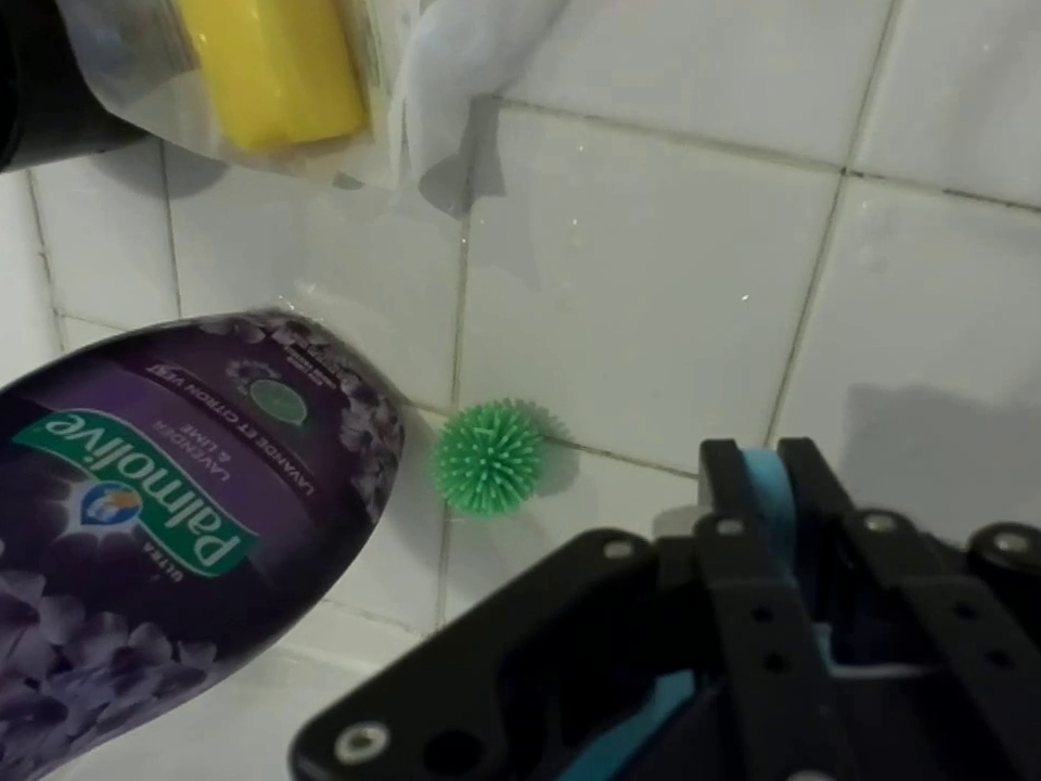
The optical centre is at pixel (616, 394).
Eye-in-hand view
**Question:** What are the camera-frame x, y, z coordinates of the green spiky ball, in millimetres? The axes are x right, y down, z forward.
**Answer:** (-41, 20, 261)

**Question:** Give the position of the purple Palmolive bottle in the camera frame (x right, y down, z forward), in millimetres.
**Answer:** (-121, 28, 200)

